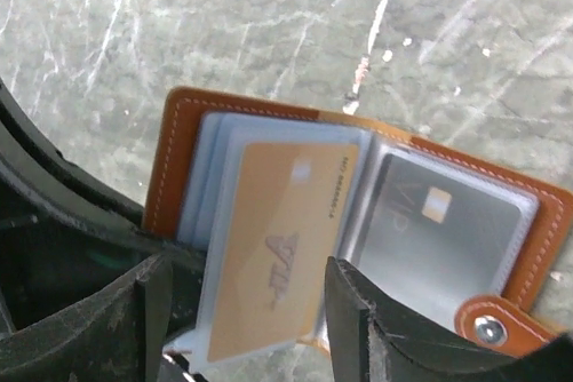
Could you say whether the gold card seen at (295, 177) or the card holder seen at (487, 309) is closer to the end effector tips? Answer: the gold card
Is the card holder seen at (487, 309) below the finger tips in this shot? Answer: yes
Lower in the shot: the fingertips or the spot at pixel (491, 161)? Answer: the fingertips
